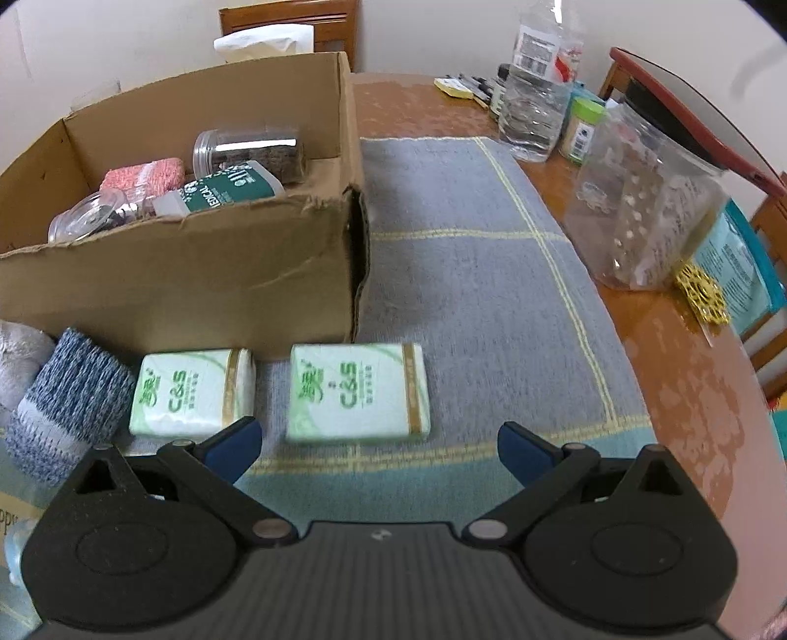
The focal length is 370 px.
estimated 3D distance, the green-and-white tissue pack near (348, 392) to the pink roll near (162, 176) (m) = 0.24
the green-and-white tissue pack near (348, 392) distance from lens (m) = 0.16
the green-and-white tissue pack near (348, 392)_width (m) = 0.06
proximity winner the blue knit sock roll near (77, 400) vs the pink roll near (162, 176) = blue knit sock roll
range to the cardboard box near (266, 276) (m) = 0.13
